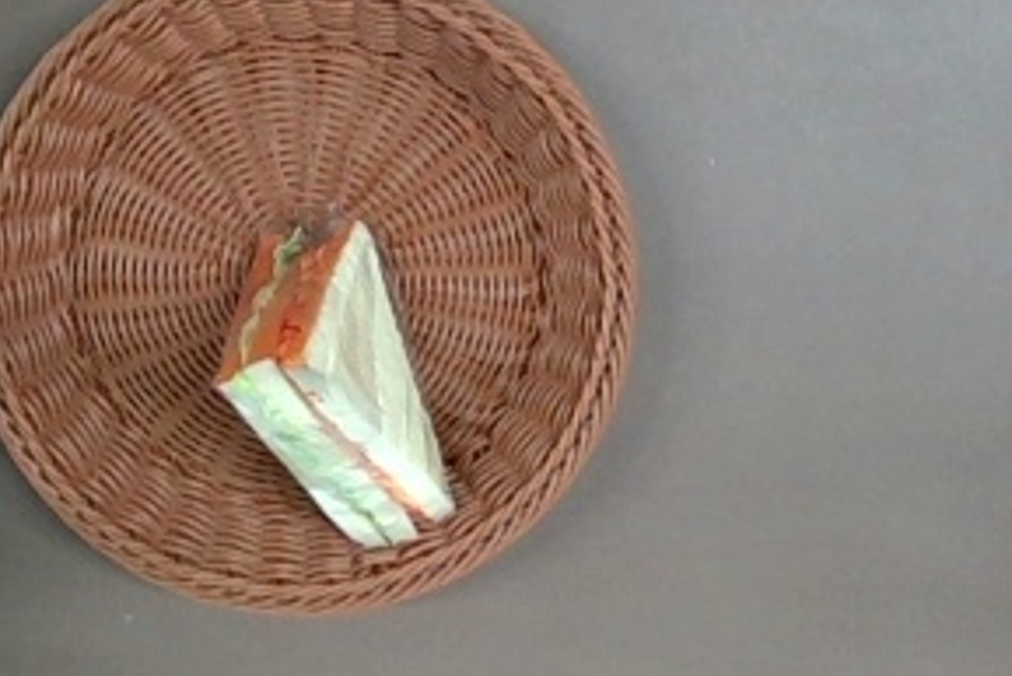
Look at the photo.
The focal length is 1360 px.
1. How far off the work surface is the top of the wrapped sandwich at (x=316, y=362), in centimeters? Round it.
13 centimetres
